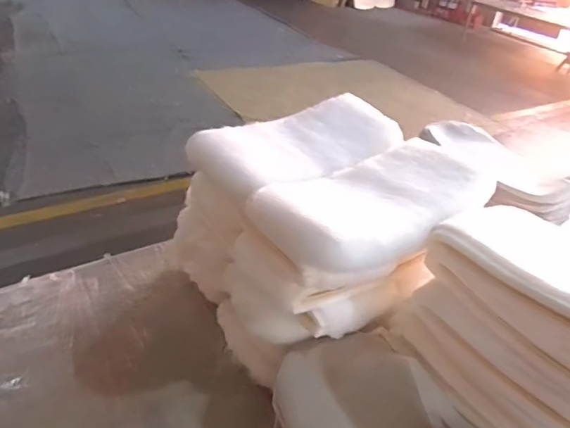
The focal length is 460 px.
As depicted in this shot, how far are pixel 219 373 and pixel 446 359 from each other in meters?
0.420

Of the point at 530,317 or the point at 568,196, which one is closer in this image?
the point at 530,317

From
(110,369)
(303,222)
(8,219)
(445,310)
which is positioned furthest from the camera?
(8,219)

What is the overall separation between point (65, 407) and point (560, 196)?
4.018 ft

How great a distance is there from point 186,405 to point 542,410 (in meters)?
0.549

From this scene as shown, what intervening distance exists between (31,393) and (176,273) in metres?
0.388

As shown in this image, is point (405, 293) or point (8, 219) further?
point (8, 219)

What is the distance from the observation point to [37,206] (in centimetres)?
261.6

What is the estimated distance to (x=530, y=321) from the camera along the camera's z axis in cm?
67.1

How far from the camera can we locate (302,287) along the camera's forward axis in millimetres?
699

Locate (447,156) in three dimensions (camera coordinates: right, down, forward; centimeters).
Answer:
(31.5, -11.1, 89.4)

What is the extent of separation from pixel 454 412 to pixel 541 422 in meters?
0.129

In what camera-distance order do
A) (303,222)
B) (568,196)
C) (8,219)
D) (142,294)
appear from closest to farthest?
(303,222) < (142,294) < (568,196) < (8,219)

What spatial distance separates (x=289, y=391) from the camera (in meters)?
0.721

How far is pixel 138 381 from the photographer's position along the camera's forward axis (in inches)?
33.65

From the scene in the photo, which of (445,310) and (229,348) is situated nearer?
(445,310)

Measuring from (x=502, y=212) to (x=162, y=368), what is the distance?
699 millimetres

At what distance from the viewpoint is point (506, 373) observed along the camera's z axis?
2.280 ft

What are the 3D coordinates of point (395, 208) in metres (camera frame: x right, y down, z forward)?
(0.186, -0.010, 0.780)

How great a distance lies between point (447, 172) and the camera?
86.1cm

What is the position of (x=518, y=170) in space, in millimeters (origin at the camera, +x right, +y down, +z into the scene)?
(708, -133, 1393)

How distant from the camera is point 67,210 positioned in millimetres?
2614

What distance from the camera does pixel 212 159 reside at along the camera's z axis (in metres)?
0.792
